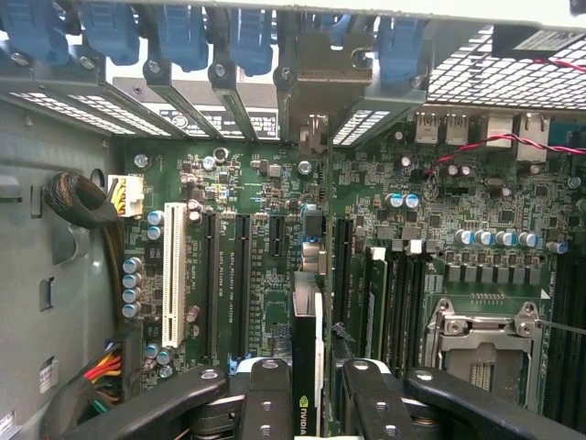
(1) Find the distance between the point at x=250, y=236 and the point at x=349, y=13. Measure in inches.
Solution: 6.3 inches
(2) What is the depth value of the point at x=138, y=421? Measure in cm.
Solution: 7.7 centimeters
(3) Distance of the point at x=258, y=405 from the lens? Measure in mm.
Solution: 84 millimeters
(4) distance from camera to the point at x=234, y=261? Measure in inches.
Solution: 8.7 inches
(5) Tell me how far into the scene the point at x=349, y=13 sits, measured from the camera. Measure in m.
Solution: 0.073 meters
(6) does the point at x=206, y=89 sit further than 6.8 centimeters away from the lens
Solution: yes
